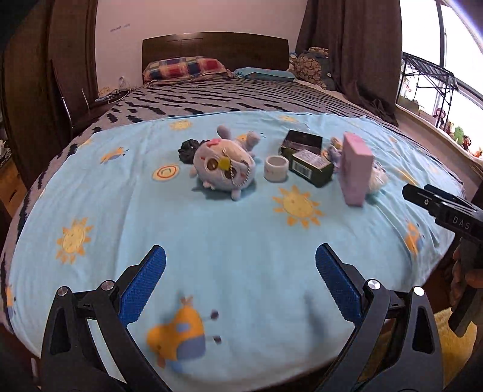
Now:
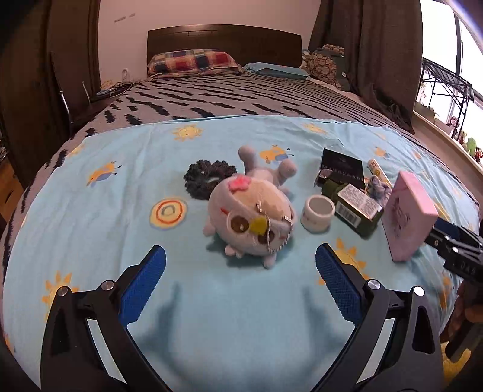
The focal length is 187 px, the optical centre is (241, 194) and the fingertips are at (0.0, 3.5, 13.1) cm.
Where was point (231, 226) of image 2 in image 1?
[207, 166]
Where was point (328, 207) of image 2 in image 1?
[282, 161]
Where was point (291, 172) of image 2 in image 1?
[255, 140]
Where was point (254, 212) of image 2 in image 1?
[221, 155]
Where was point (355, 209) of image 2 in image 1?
[306, 163]
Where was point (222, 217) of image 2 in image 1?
[201, 161]
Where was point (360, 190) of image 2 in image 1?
[315, 154]
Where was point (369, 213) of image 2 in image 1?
[318, 166]
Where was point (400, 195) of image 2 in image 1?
[345, 150]
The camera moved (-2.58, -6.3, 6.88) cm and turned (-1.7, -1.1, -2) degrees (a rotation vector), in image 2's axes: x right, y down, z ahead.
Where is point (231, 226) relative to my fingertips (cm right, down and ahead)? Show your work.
Match in image 1: (207, 166)
Lens distortion: small
Without the rotation = (207, 166) rotated by (1.7, 1.1, 2) degrees = (212, 159)
Shift in y = 159 - 226 = -67 px
Pixels from centre = 159 - 194 = -35 px
Depth = (focal length * move down - pixels from centre * move ahead) / shift = (187 * (-6.3) - (-35) * 6.88) / (-67) = (-1178.1 - (-240.8)) / (-67) = -937.3 / (-67) = 14.0 cm
Right of the camera = (x - centre x) * depth / focal length = (231 - 241) * 14.0 / 187 = -0.7 cm
Down from the camera = (y - centre y) * depth / focal length = (226 - 194) * 14.0 / 187 = 2.4 cm
Offset = (right, down, depth) - fingertips = (-0.7, 2.4, 14.0) - (0.0, 3.5, 13.1) = (-0.7, -1.1, 0.9) cm
Between the fingers? maybe
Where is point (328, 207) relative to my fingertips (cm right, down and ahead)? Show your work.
Match in image 1: (282, 161)
Lens distortion: too large to triangulate
Depth by eye ≈ 18.1 cm
Right of the camera ≈ 9.1 cm
Down from the camera ≈ 1.4 cm
Offset = (right, down, depth) - fingertips = (9.1, 1.4, 18.1) - (0.0, 3.5, 13.1) = (9.1, -2.1, 5.0) cm
Between the fingers? no
